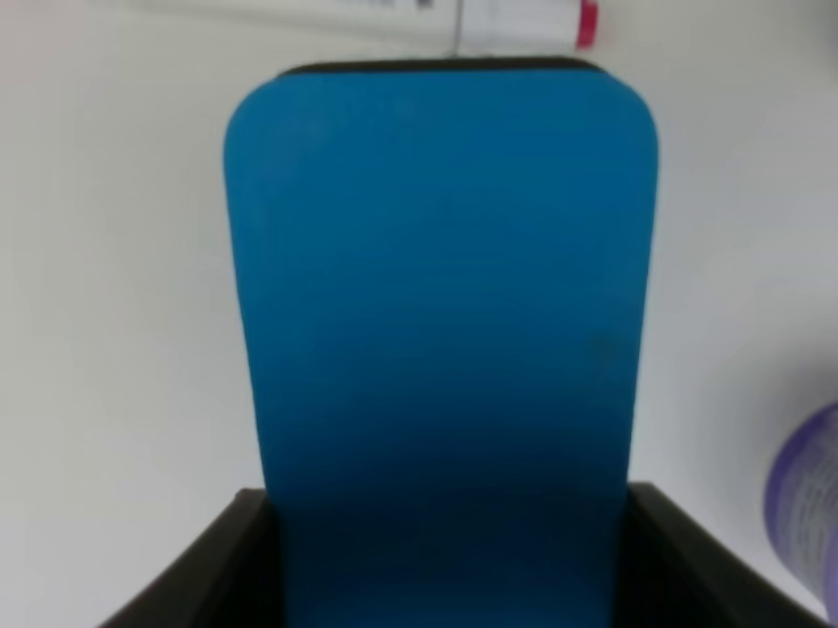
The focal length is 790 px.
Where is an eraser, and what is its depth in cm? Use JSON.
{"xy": [439, 327], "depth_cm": 11.1}
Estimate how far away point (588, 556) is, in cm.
12.1
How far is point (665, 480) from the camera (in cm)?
24.2
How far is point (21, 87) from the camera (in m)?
0.204
